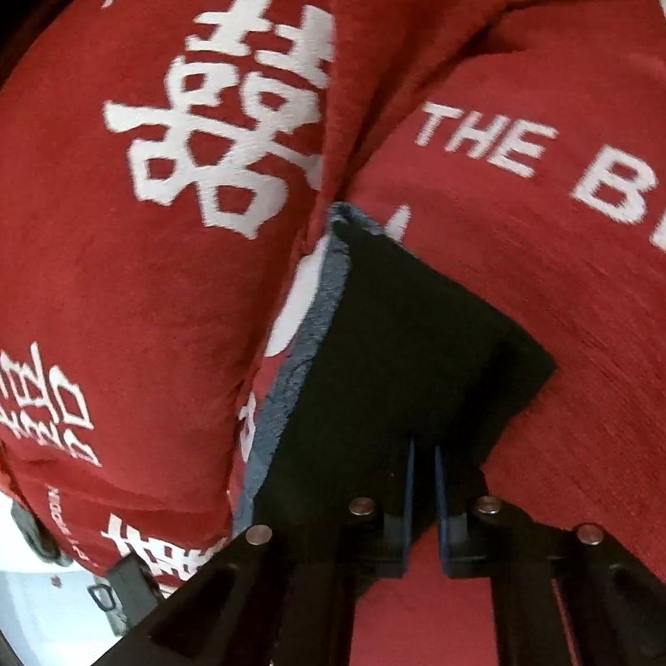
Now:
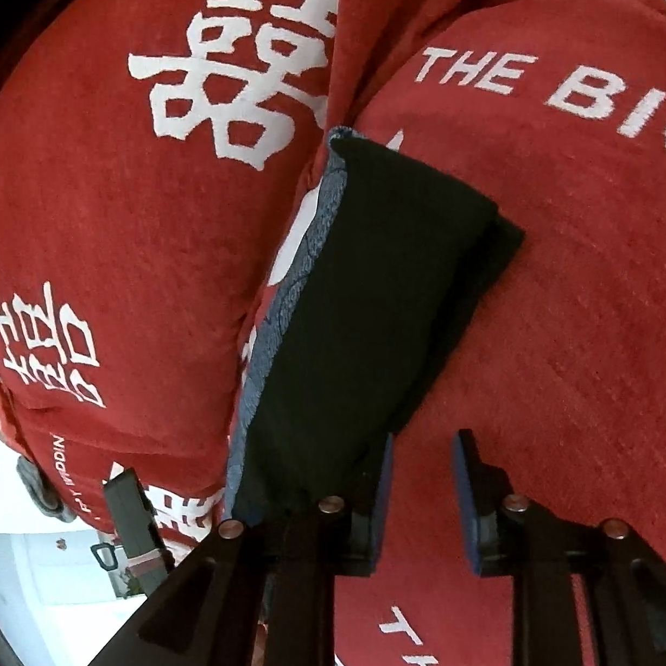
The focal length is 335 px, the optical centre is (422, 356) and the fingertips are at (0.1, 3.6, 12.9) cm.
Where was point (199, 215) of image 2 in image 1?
[189, 288]
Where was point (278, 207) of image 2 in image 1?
[272, 277]
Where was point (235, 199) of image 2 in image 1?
[227, 271]
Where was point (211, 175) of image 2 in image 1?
[200, 245]
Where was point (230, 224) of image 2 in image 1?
[222, 298]
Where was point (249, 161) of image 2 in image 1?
[240, 229]
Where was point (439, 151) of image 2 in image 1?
[452, 240]
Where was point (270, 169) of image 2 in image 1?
[263, 237]
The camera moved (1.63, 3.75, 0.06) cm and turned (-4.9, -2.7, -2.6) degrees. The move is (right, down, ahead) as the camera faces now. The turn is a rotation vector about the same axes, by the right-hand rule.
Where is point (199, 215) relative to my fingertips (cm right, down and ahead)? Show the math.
Same point in image 1: (189, 288)
Lens distortion: too large to triangulate
Depth ~ 21.8 cm
Right of the camera ~ -18.8 cm
Down from the camera ~ -11.9 cm
From the fingertips = (right, down, depth) - fingertips = (-18.8, -11.9, 21.8) - (0.1, 3.6, 12.9) = (-18.9, -15.5, 8.9) cm
If I closed now, would that point be between the fingertips? no
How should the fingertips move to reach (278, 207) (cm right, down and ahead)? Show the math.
Same point in image 1: (272, 277)
Lens distortion: too large to triangulate
Depth ~ 26.1 cm
Right of the camera ~ -13.0 cm
Down from the camera ~ -13.5 cm
From the fingertips = (right, down, depth) - fingertips = (-13.0, -13.5, 26.1) - (0.1, 3.6, 12.9) = (-13.1, -17.1, 13.2) cm
If I closed now, would that point be between the fingertips? no
